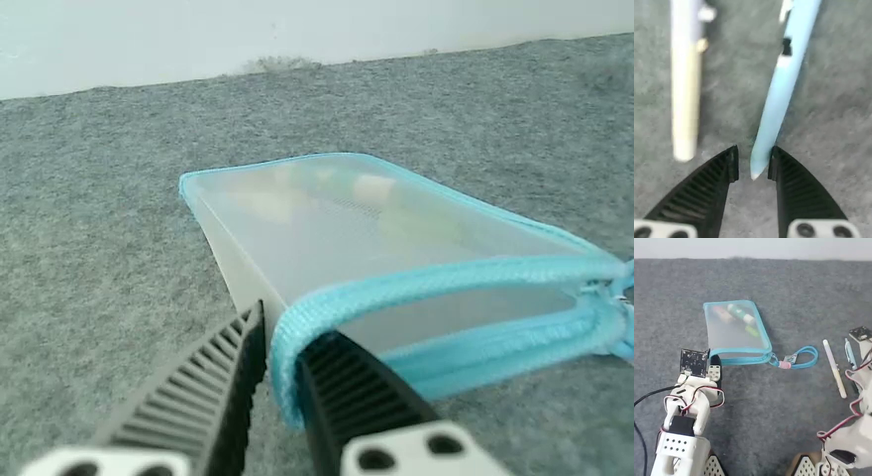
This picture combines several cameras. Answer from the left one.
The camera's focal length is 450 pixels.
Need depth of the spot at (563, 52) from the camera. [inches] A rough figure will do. Approx. 17 in
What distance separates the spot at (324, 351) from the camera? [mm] Approx. 108 mm
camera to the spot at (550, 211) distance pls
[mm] Approx. 286 mm
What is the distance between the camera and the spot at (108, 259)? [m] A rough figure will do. Approx. 0.26 m
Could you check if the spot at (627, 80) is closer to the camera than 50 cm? Yes
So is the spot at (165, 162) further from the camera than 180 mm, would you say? Yes
